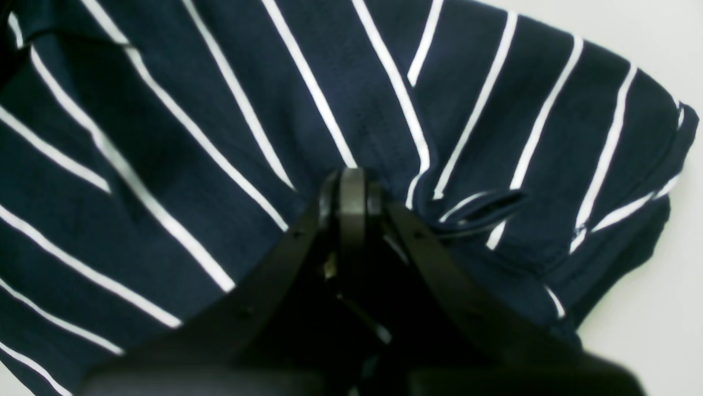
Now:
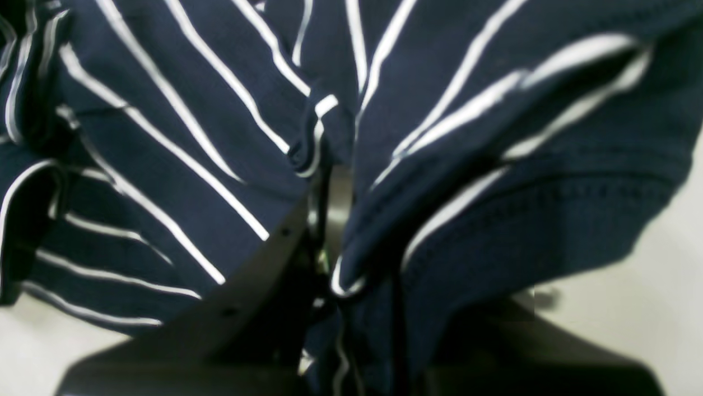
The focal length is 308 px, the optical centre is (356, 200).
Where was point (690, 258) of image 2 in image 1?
out of view
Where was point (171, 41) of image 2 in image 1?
out of view
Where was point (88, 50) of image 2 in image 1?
out of view
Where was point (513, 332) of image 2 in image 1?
on the gripper
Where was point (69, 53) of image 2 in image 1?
out of view
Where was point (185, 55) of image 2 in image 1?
out of view
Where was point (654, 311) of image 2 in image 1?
out of view
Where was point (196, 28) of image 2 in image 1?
out of view
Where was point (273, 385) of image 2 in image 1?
on the gripper
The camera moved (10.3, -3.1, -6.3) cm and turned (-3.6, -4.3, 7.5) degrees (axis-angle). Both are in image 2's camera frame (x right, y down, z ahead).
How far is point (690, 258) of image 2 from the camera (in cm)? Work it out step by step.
Match in image 1: out of view, so can't triangulate
Depth ≈ 20.4 cm
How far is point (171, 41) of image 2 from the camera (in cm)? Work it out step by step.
Match in image 1: out of view, so can't triangulate
Depth ≈ 15.6 cm
